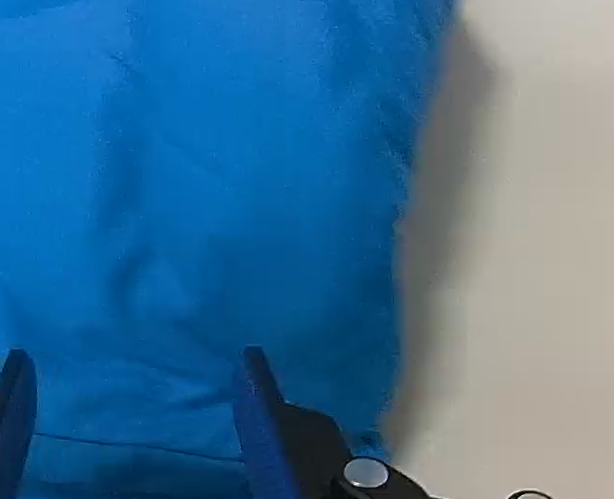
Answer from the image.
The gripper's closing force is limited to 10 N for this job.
how far the point located at (85, 134) from the surface at (19, 90)
Tell me briefly.
=> Somewhere around 3.4 centimetres.
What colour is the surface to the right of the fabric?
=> It is a pale beige or off-white.
What's the as-the-crow-flies distance from the surface at (368, 370) to the surface at (225, 97)? Tell me briefly.
=> About 8.2 centimetres apart.
What's the camera's distance to the point located at (85, 134)? Tell me briefly.
=> Maybe 16.6 centimetres.
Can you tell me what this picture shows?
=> A gripper with two dark fingers is held over a piece of blue fabric with a seam near its lower edge, lying on a pale, plain surface.
Find the depth of the surface at (394, 105). Answer in a sentence.
=> I'd estimate 14.6 centimetres.
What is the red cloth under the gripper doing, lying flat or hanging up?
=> The cloth is blue, not red.
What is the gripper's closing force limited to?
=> The closing force is limited to 10 N.
